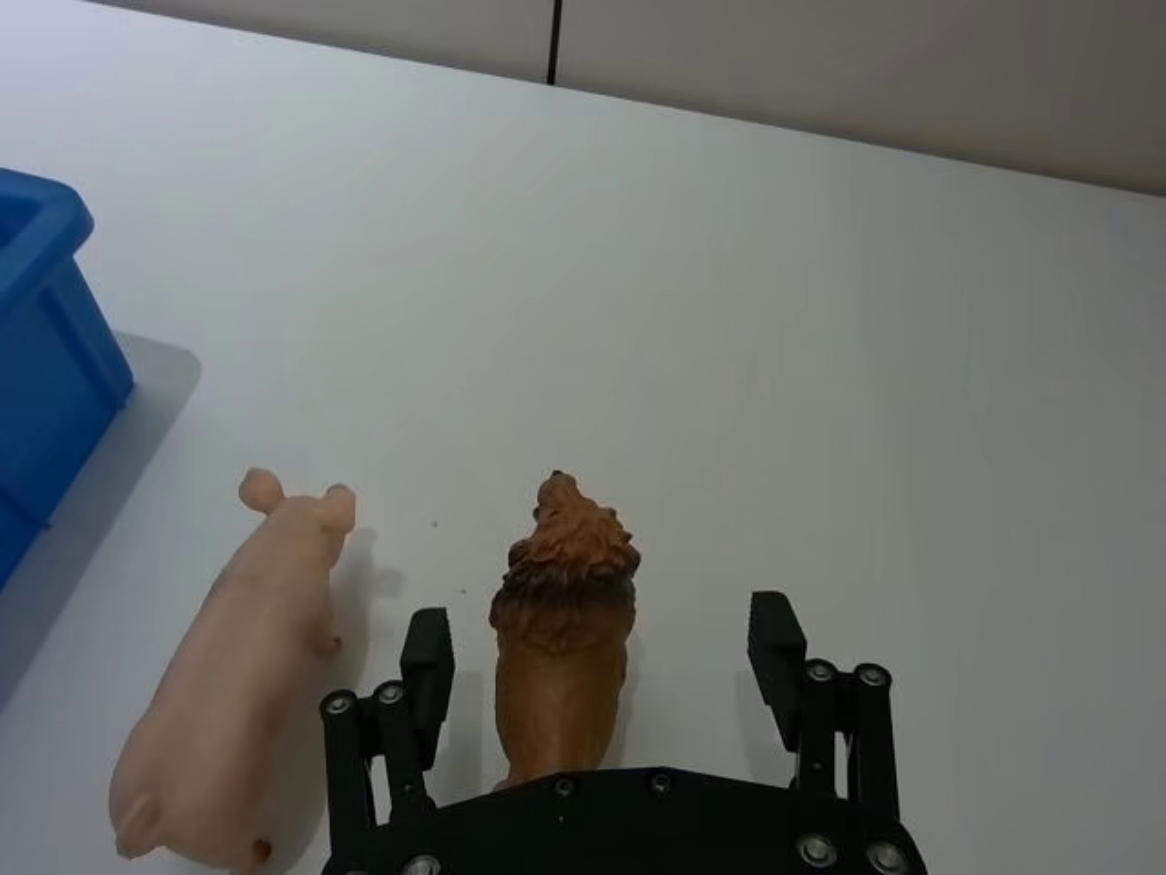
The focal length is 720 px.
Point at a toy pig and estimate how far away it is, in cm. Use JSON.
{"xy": [237, 684], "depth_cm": 14.9}
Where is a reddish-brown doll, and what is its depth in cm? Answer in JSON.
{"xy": [565, 638], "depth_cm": 16.0}
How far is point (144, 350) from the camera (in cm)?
26.1
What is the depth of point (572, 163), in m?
0.366
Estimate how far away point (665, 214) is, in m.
0.349
